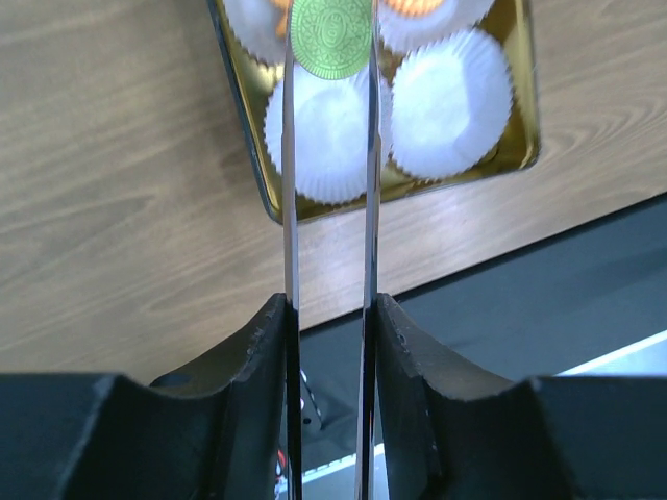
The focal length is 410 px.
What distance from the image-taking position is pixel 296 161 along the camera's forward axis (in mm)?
266

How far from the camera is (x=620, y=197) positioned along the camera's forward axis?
32.4cm

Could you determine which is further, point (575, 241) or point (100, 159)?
point (575, 241)

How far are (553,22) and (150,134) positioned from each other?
0.284m

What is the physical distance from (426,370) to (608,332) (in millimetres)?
353

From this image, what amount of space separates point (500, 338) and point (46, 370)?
350mm

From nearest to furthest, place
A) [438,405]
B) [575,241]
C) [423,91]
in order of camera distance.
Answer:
1. [438,405]
2. [423,91]
3. [575,241]

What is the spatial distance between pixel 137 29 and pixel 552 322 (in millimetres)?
373

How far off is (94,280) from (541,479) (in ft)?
1.010

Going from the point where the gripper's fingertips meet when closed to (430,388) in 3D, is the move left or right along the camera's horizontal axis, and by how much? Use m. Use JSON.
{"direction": "right", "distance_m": 0.016}

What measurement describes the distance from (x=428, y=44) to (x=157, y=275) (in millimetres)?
236

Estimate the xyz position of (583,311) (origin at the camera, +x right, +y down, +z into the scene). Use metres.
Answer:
(0.209, 0.050, 0.343)

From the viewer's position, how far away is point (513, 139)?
0.262 m

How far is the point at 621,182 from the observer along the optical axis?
320mm

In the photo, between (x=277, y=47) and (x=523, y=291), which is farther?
(x=523, y=291)

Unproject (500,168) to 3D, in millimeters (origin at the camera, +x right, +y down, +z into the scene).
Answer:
(105, -55, 261)

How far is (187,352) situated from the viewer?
0.304 m

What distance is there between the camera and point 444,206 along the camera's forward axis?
30.3 cm

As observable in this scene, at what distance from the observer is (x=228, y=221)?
11.14 inches

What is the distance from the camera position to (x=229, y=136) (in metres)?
0.269

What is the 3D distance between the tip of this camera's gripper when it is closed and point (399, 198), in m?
0.129

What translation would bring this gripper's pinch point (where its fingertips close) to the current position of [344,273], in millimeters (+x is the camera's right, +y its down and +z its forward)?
(7, -2, 157)

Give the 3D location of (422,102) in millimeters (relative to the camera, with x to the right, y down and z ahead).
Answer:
(57, -101, 272)

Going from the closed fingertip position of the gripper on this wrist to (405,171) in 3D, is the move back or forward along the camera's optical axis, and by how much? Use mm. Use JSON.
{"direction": "forward", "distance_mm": 121}

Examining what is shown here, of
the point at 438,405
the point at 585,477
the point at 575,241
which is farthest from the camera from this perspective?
the point at 575,241

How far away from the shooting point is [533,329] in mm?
340

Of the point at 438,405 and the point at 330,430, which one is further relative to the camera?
the point at 330,430
